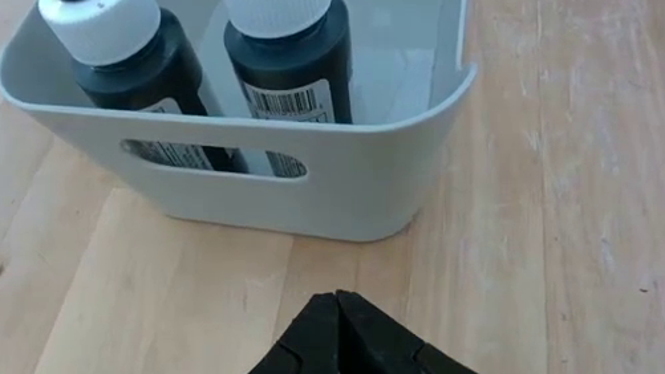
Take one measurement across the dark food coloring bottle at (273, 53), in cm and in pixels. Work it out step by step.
True size ≈ 3.3 cm
Endpoints: (228, 53), (351, 53)
Size in pixels = 351 − 228 = 123 px
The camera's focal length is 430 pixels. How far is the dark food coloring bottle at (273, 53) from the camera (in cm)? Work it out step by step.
Depth = focal length × true size ÷ size in pixels = 430 × 3.3 ÷ 123 = 11.5 cm
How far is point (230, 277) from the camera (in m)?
0.174
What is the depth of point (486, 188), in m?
0.172
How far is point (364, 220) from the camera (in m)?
0.147
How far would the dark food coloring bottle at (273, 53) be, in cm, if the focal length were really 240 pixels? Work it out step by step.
Depth = focal length × true size ÷ size in pixels = 240 × 3.3 ÷ 123 = 6.4 cm
